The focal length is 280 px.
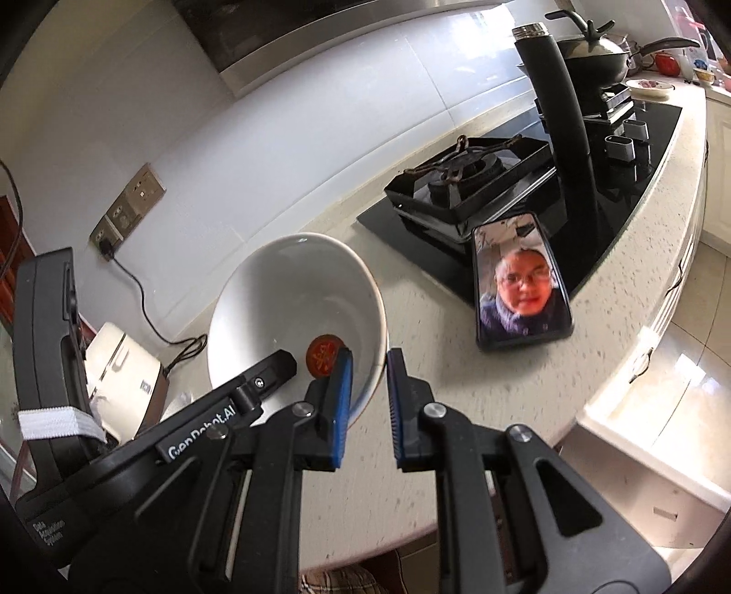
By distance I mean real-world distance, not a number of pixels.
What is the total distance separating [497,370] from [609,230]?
0.196m

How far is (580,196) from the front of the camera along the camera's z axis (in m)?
0.261

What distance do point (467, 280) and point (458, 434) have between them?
0.234 metres

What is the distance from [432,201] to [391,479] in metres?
0.330

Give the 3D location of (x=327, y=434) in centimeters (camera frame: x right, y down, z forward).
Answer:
(-1.2, 4.1, 7.1)

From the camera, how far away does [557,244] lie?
0.790 ft

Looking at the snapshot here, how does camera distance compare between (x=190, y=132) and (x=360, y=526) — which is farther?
(x=190, y=132)

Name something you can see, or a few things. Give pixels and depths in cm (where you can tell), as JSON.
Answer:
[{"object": "black gas hob", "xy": [475, 188], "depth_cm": 32.3}, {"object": "phone", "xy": [521, 283], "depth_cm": 20.7}, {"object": "tall black bottle", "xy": [562, 133], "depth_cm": 25.3}, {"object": "lidded wok", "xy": [594, 55]}]

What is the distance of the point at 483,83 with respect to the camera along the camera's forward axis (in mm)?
525

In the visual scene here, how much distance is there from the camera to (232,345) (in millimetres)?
149

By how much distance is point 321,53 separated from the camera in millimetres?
409

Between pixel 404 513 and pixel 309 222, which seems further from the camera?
pixel 309 222

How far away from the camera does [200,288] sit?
557 mm

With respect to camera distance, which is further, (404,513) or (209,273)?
(209,273)

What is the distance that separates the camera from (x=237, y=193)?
49.9 cm

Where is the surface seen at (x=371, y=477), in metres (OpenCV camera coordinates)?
(0.001, 0.147, 0.184)

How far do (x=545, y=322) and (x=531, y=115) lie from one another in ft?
2.258

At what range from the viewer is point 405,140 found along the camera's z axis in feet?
1.800
